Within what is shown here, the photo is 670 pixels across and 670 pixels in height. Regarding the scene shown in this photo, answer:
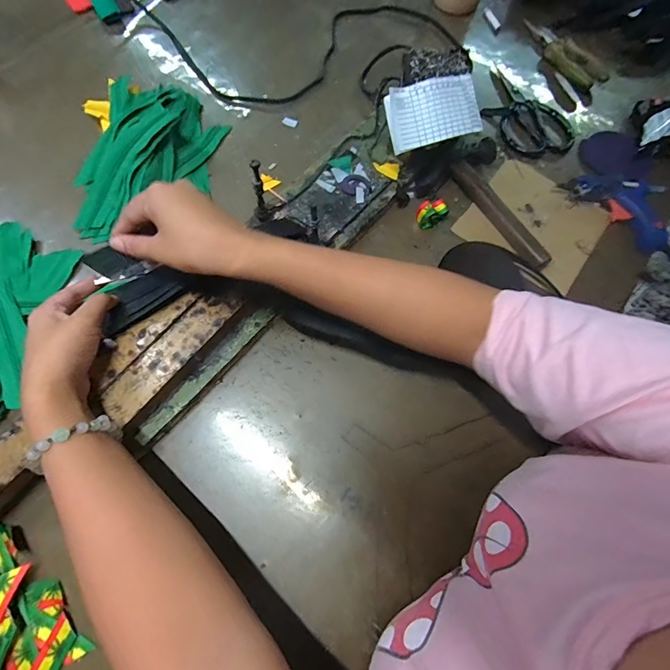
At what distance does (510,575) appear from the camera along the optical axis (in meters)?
0.225

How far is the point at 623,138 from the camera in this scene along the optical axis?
1.741 ft

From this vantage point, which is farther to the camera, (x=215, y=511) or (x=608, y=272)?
(x=608, y=272)

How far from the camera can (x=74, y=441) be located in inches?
10.44

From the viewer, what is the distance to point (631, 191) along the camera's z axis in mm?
475

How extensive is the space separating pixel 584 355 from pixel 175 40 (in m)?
0.699

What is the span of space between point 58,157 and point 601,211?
720mm

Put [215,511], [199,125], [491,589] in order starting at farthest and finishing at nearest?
1. [199,125]
2. [215,511]
3. [491,589]

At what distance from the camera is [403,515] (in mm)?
352

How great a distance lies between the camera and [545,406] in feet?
0.836

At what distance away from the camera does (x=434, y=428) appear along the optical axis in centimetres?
38.3

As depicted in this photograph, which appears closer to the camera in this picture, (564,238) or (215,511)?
(215,511)

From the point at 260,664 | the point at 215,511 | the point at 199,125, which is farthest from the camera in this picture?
the point at 199,125

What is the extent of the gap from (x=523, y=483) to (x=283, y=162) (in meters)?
0.456

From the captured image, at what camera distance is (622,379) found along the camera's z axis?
0.217 m

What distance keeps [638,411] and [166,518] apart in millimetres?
300

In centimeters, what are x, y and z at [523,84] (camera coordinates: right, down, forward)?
(28.6, -38.1, 57.0)

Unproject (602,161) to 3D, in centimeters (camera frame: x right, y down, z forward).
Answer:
(37.4, -24.2, 52.4)

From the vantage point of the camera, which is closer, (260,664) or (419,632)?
(260,664)

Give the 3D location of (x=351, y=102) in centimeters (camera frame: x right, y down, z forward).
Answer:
(2.3, -33.9, 54.8)

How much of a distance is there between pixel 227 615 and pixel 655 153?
71.0cm

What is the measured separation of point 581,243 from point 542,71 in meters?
0.333

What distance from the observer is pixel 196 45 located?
0.588 meters
